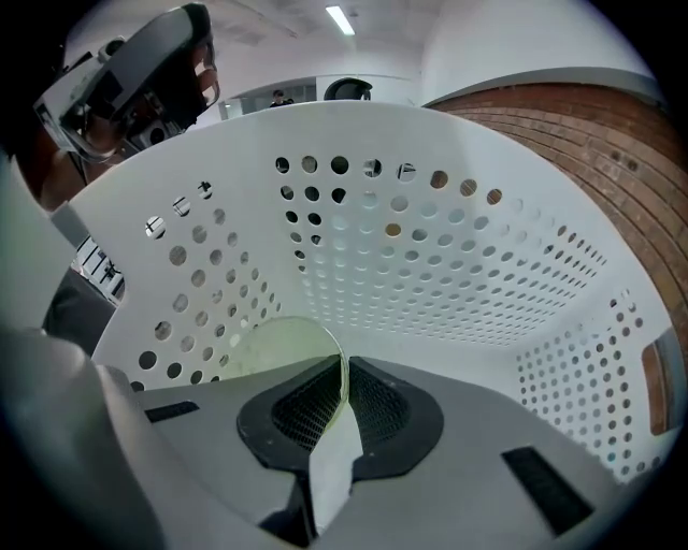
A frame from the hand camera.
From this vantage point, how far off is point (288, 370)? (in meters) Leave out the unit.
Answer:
0.083
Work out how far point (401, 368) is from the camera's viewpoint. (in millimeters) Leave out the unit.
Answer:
83
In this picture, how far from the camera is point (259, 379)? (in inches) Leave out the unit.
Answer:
2.7
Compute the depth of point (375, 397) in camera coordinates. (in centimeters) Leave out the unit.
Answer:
7.8
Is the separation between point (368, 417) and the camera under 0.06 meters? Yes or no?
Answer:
No.
